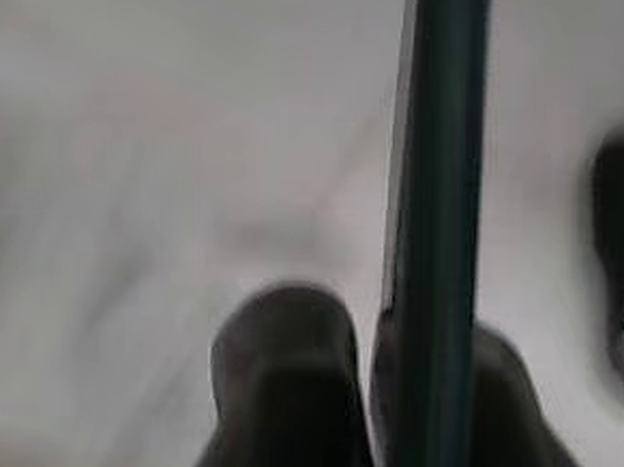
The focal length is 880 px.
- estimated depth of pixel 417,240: 0.066 metres.
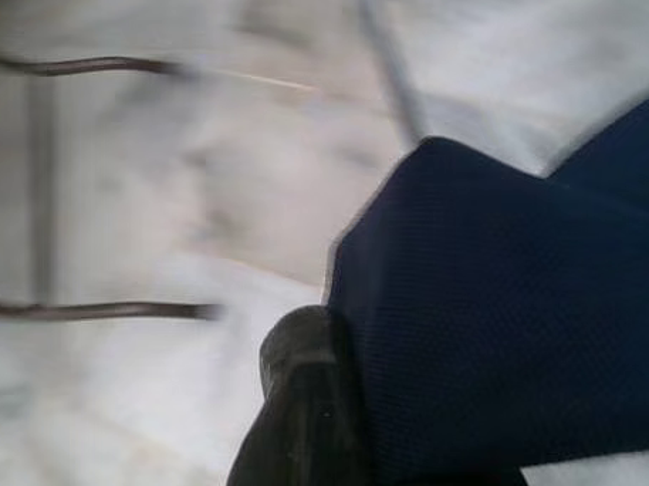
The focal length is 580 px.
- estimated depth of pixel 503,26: 0.897 metres.
